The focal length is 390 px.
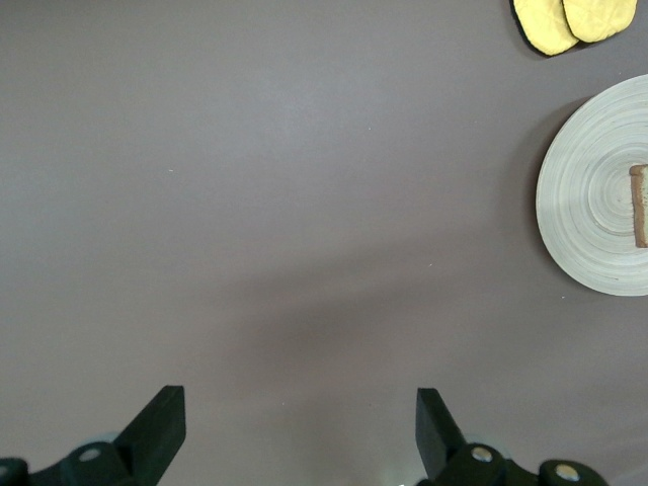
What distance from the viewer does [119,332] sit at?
58.5cm

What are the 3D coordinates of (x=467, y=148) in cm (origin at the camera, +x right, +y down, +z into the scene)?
(19.6, -13.8, 54.6)

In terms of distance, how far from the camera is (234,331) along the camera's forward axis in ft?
1.923

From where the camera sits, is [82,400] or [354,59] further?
[82,400]

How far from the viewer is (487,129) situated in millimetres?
542

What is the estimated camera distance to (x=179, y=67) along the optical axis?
0.519 m

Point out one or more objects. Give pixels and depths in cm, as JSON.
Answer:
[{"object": "plate", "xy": [592, 203], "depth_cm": 55.4}]

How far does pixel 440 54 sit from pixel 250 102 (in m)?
0.264

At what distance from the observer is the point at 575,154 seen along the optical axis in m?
0.539

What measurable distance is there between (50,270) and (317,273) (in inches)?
15.32

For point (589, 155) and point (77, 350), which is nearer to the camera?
point (589, 155)

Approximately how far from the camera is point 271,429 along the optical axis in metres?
0.619

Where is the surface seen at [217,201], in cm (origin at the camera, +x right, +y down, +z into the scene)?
(-15.4, -6.4, 55.1)

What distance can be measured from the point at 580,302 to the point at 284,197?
1.552 feet

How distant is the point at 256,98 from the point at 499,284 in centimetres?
43.9

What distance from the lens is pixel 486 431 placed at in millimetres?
627

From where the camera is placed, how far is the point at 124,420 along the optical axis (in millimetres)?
611

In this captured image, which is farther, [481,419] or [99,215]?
[481,419]
